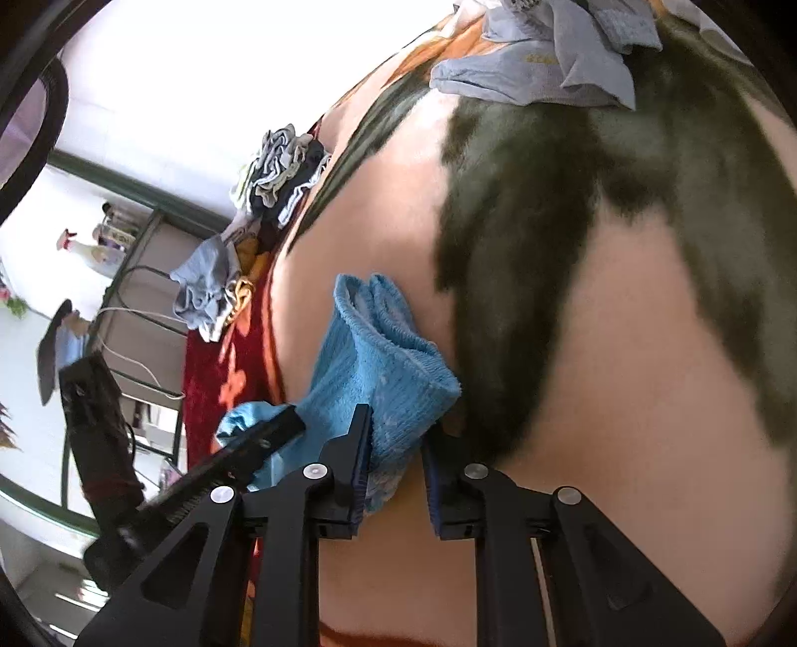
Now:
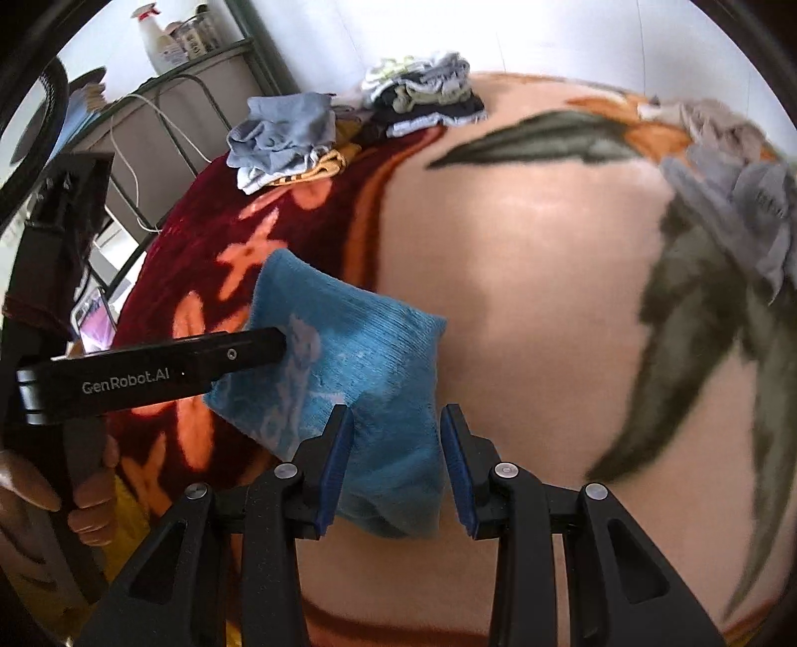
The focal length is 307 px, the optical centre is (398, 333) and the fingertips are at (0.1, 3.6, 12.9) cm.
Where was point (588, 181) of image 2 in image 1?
[378, 167]
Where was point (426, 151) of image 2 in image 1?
[289, 234]
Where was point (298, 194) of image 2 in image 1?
[239, 325]
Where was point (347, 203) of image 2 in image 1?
[259, 319]
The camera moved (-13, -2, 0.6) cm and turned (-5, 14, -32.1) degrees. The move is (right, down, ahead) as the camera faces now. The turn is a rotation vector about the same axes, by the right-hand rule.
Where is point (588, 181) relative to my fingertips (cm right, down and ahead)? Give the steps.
In image 1: (378, 167)
Lens distortion: too large to triangulate
Depth ≈ 17.4 cm
Right of the camera ≈ 14.0 cm
Down from the camera ≈ -11.2 cm
Offset = (right, down, depth) − fingertips = (14.0, -11.2, 17.4) − (0.1, 3.6, 12.9) = (13.9, -14.8, 4.5) cm
Would the fingertips close on that exact spot? no
